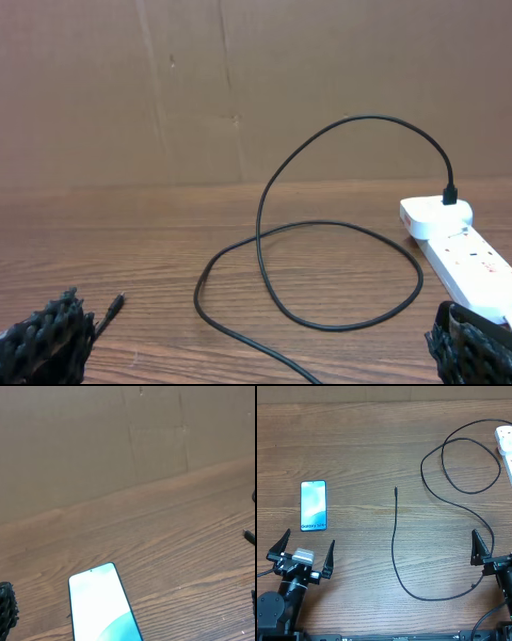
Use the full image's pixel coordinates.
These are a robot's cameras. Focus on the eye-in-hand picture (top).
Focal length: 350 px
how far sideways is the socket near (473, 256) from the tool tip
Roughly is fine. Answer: 21 cm right or so.
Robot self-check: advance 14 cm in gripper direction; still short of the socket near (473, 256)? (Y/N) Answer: Y
